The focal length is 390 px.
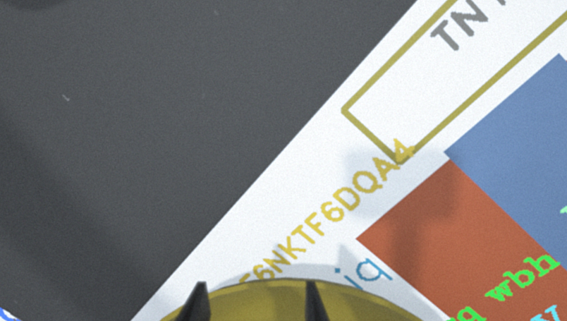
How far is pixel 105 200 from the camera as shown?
0.214 m

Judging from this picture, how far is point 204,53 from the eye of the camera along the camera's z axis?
0.586ft

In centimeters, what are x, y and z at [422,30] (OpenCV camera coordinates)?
(5.9, -5.5, 16.7)

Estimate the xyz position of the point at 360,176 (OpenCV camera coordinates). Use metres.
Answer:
(0.038, 0.008, 0.195)

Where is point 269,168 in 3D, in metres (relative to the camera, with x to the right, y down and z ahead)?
(-0.007, 0.004, 0.198)

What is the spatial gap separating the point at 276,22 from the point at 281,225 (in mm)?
102

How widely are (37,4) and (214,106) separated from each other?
0.089 metres

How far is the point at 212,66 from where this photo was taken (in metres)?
0.181

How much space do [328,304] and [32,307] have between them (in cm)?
18.6

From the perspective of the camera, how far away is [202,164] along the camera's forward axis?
20.0cm

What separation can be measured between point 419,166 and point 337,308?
9.5cm

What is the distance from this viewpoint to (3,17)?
0.181m

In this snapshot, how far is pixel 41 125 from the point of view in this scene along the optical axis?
0.200m

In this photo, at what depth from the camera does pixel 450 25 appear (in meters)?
0.165

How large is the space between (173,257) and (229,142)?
0.079 m

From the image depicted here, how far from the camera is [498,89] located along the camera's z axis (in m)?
0.173

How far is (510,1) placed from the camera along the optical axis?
160 millimetres

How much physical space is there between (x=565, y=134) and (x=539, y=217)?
0.144ft
